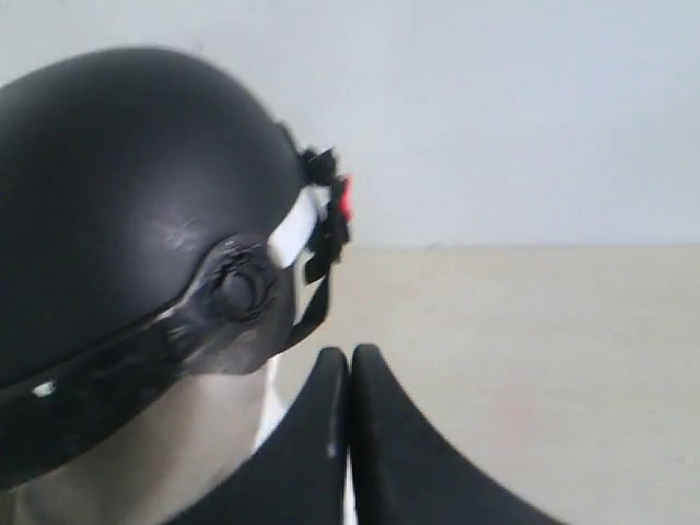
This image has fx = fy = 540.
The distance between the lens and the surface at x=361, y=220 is 0.790 m.
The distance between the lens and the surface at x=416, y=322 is 0.658 m.
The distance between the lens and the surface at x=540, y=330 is 0.596 m.
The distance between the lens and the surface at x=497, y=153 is 0.663 m.
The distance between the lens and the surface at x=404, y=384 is 0.577 m.
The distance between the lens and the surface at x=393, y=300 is 0.707 m.
